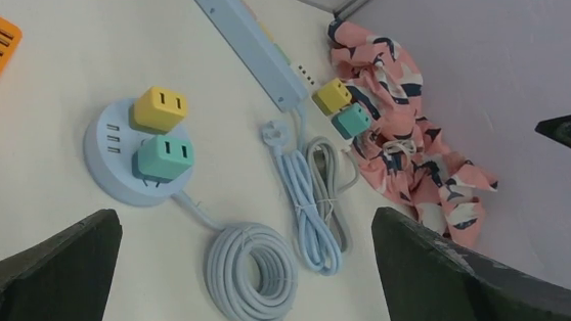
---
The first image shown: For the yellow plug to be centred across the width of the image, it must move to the right.
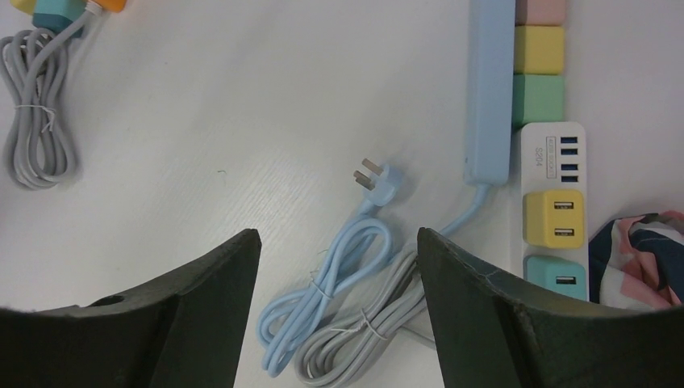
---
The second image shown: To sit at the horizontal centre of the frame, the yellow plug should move left.
